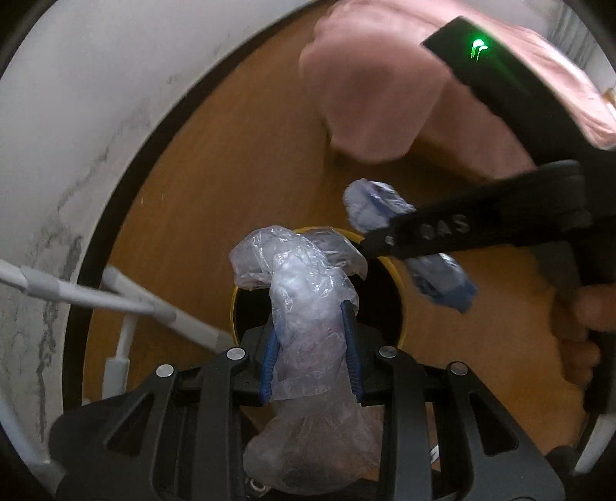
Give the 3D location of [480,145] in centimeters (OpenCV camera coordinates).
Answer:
(33.6, -20.5, 33.2)

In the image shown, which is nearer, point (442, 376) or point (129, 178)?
point (442, 376)

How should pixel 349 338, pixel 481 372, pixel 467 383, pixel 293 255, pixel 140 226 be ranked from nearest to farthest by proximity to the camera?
pixel 467 383 → pixel 349 338 → pixel 293 255 → pixel 481 372 → pixel 140 226

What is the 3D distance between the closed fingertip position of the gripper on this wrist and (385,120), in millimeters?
348

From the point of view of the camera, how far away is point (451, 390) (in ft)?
0.172

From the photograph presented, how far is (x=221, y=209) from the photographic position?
0.602 metres

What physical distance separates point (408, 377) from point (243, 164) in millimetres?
693

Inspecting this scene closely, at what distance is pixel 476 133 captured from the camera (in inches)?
12.27

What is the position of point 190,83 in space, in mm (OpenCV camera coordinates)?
(-463, -665, 675)

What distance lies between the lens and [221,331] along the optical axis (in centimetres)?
50.3

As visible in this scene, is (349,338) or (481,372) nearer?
(349,338)

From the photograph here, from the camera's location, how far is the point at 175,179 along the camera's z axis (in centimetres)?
63.9

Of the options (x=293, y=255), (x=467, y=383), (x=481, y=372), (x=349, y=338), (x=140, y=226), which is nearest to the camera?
(x=467, y=383)

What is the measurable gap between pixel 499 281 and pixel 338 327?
0.641m

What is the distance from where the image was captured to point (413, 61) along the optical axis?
22.6cm

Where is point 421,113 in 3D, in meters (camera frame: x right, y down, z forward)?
(0.188, -0.227, 0.309)

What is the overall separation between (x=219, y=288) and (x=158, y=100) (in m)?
0.689

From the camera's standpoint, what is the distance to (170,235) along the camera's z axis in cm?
58.1

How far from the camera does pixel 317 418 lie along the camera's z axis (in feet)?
0.318

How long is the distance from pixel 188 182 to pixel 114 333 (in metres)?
0.494

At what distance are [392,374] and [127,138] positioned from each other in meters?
0.864

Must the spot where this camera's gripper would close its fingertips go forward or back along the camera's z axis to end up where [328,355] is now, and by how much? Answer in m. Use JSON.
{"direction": "back", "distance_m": 0.032}

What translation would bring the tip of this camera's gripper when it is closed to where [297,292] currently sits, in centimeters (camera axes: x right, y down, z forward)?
(-0.4, -1.6, -2.3)

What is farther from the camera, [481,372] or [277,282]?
[481,372]

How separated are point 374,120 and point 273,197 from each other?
0.345 meters

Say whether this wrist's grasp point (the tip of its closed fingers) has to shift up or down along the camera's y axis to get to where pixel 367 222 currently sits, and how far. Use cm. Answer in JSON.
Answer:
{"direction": "up", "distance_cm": 5.3}

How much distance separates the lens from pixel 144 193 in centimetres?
62.6
